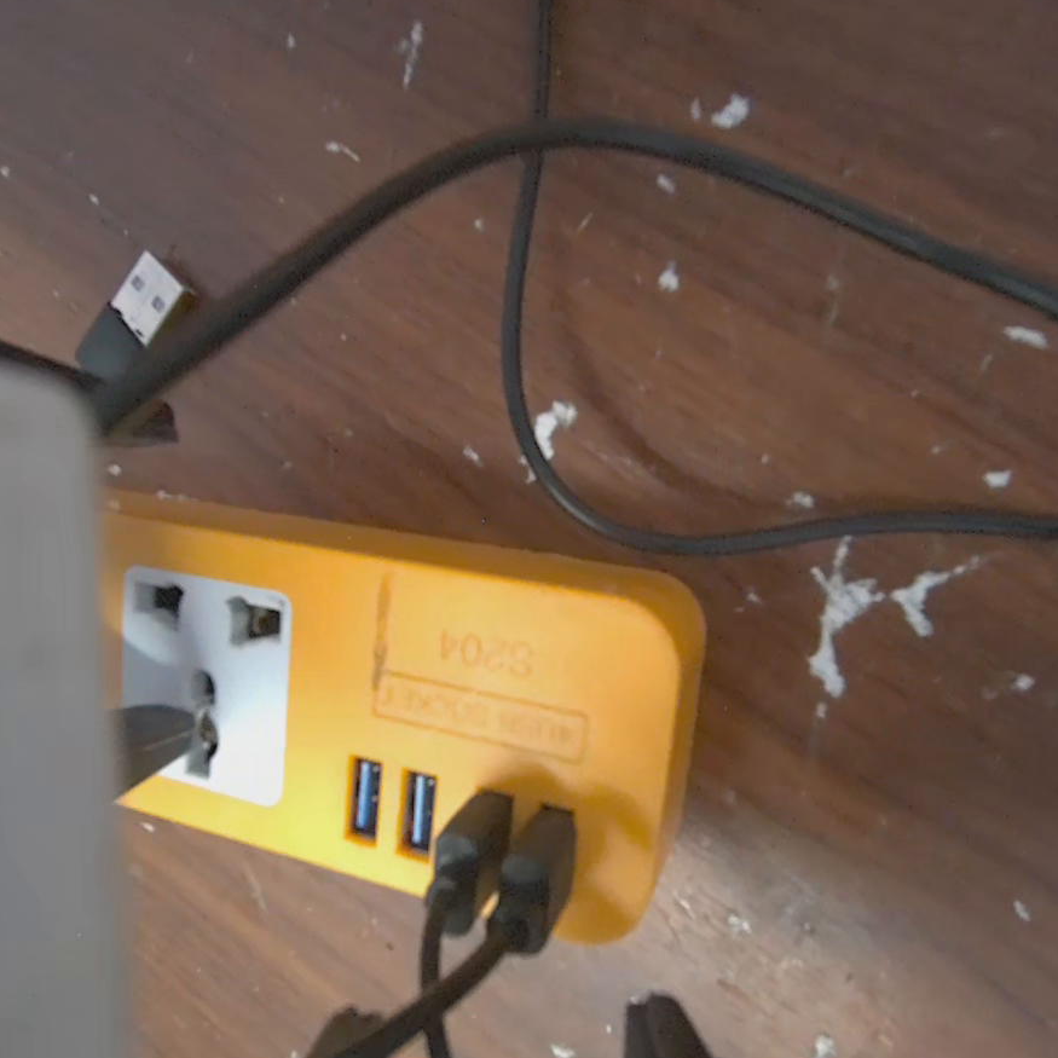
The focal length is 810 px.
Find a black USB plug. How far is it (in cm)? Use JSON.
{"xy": [535, 877], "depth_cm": 10.2}
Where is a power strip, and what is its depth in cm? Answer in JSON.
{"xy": [398, 670], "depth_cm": 12.5}
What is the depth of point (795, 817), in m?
0.135
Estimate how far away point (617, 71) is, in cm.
13.2
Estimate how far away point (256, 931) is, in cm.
17.9
